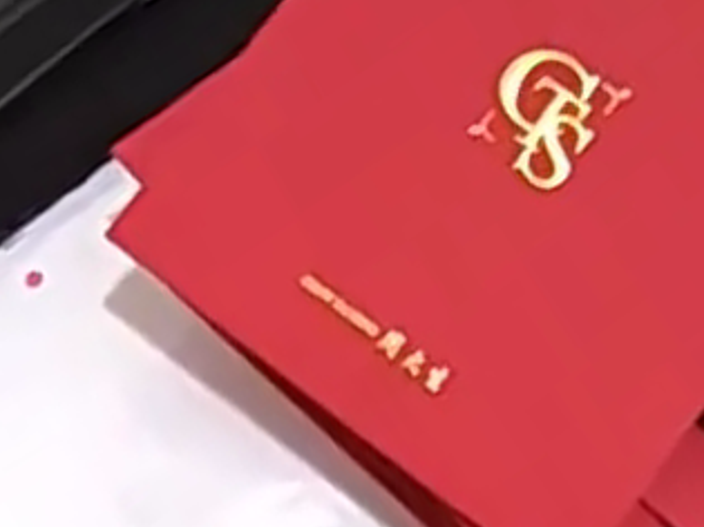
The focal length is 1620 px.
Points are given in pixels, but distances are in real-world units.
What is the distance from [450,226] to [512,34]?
0.163 ft

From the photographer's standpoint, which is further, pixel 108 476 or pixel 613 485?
pixel 108 476

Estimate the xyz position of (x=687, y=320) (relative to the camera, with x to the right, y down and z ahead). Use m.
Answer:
(0.078, 0.013, 0.378)

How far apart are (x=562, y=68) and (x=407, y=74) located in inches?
1.48

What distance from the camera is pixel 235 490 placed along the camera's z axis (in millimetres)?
441

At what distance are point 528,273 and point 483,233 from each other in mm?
14

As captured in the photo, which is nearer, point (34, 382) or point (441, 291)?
point (441, 291)

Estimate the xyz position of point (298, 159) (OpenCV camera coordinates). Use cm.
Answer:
(-1.3, -2.5, 39.6)

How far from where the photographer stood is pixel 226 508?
43.9cm

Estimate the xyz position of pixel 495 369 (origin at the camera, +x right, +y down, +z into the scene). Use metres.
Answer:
(0.034, 0.025, 0.383)

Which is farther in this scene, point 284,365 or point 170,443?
point 170,443

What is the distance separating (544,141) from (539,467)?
77 millimetres

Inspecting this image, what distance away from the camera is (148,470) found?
44.1 centimetres

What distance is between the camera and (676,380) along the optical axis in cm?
37.5

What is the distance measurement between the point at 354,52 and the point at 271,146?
3.1 cm

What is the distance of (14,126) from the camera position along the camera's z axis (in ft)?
1.52

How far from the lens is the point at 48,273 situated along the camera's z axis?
0.46 metres

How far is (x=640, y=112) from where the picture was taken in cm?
38.8

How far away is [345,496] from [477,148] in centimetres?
11.0

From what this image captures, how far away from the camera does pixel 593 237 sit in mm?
384

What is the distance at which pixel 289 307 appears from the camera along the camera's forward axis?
391 mm
